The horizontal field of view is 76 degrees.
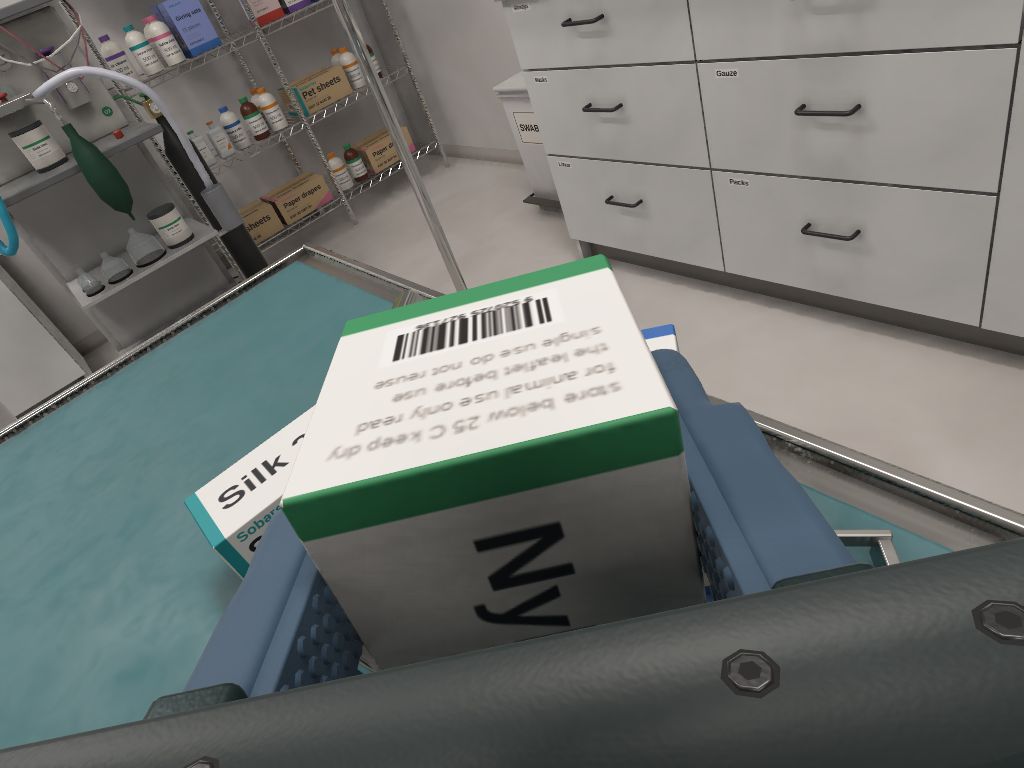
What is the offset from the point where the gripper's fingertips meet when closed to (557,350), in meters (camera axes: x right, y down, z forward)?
(0.008, -0.015, -0.041)

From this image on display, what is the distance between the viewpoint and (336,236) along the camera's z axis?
3.186 metres

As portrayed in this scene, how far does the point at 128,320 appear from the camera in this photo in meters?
2.591

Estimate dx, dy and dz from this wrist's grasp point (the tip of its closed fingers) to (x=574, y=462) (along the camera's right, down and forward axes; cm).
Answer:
(0.9, 0.2, -5.8)

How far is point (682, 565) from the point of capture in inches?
4.19

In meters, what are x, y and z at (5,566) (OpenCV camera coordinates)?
(-0.395, 0.142, 0.514)

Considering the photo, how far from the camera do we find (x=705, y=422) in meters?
0.112

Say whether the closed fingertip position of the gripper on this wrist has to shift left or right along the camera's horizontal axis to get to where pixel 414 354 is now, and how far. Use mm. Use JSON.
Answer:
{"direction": "left", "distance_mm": 18}

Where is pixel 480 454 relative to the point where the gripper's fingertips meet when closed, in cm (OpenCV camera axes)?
(-0.4, 0.0, -5.9)

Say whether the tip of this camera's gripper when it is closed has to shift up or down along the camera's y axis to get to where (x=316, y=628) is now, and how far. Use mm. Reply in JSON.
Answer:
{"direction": "down", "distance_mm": 27}

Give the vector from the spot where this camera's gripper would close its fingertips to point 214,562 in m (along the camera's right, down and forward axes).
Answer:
(-0.199, 0.110, 0.288)

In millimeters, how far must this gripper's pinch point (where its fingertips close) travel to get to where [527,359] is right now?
43

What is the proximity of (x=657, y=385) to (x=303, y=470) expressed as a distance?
2.16 inches

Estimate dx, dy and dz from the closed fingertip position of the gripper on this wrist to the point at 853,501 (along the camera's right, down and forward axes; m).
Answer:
(0.175, 0.051, 0.185)

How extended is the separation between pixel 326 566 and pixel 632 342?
60 mm

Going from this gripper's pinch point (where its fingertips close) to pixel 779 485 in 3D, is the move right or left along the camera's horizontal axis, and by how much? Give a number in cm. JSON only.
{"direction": "right", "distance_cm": 3.8}

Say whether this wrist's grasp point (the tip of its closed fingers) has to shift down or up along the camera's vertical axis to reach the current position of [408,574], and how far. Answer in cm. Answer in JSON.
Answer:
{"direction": "down", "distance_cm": 2.1}

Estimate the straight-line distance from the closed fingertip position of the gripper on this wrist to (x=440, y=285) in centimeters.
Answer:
233.5

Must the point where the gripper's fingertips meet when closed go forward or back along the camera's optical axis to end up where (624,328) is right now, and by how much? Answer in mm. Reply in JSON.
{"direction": "back", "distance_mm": 41}

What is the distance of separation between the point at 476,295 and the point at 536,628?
2.63 inches
